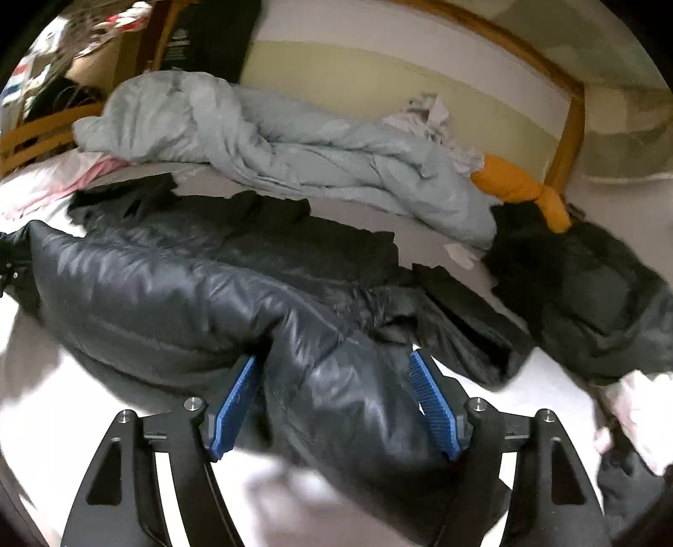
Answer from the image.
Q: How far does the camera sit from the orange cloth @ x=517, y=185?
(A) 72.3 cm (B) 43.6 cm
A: (A) 72.3 cm
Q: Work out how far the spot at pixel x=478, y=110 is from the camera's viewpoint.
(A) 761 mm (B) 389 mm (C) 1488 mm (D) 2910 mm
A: (A) 761 mm
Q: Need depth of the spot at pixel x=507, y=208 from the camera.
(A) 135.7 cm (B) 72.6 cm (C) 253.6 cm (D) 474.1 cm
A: (B) 72.6 cm
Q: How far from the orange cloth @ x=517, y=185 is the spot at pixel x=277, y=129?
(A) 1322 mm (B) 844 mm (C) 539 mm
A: (B) 844 mm
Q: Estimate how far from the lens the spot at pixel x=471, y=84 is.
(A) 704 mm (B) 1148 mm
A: (A) 704 mm
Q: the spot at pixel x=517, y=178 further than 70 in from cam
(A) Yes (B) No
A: (B) No
